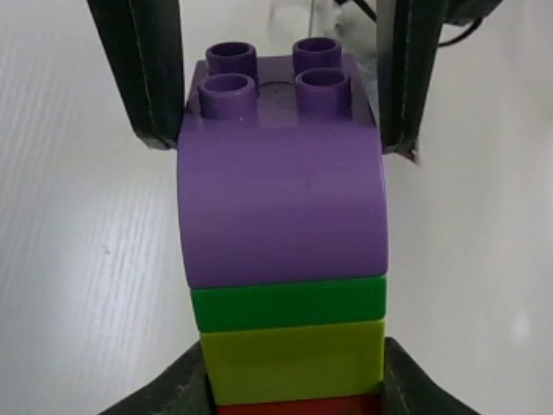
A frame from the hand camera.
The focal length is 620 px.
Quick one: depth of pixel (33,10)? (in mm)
about 367 mm
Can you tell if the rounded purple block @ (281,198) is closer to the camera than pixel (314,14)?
yep
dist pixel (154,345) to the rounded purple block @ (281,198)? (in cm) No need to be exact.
about 29 cm
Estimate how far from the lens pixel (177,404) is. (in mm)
about 98 mm
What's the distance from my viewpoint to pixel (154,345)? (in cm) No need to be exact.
about 36 cm
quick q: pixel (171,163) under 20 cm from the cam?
nope
